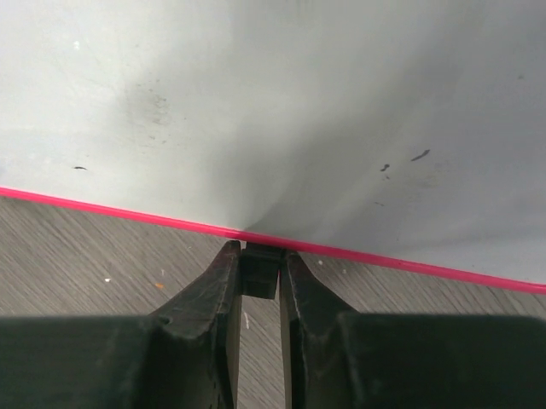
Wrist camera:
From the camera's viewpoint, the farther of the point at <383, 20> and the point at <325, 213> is the point at <325, 213>.
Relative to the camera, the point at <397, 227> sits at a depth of 13.1 centimetres.
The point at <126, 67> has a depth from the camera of 11.1 centimetres.
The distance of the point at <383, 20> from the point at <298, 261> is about 7.5 centimetres.
